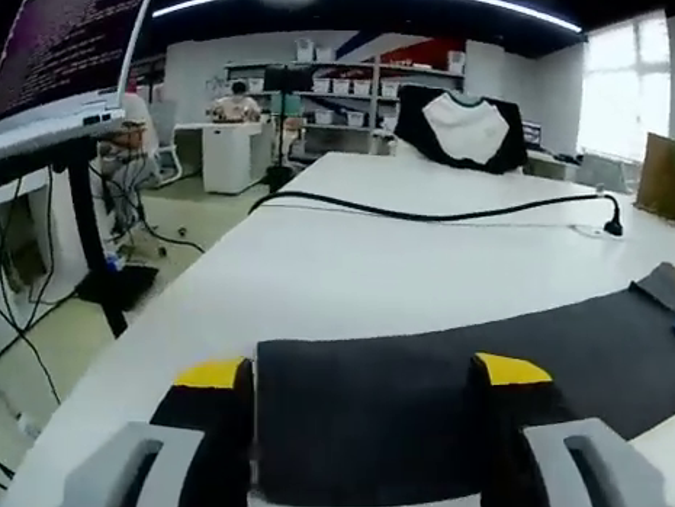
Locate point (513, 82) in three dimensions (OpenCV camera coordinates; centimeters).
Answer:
(296.2, -287.9, 395.3)

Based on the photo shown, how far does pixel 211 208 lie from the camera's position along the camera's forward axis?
8.906 feet

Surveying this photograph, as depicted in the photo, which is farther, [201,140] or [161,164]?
[201,140]

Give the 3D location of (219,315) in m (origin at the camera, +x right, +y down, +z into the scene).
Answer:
(-0.070, 0.038, 0.169)

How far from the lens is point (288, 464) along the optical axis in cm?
9.1

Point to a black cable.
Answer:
[471,214]

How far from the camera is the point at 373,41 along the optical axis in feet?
13.945

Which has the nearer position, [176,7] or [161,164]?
[161,164]

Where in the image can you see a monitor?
(79,26)

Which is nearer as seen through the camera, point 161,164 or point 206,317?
point 206,317

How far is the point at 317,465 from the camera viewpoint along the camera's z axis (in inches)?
3.59

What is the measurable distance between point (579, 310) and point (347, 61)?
17.487 ft

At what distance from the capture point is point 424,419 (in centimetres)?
11.1

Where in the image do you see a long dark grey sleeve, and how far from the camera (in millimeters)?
(369, 414), 114 millimeters

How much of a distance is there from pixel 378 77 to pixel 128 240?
4250 mm

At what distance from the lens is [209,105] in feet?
16.210

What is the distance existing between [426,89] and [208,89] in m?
5.422

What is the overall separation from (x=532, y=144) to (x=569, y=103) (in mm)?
1607

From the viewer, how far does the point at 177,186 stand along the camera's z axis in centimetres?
341.6

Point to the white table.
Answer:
(325, 288)

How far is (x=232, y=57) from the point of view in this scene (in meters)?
4.566
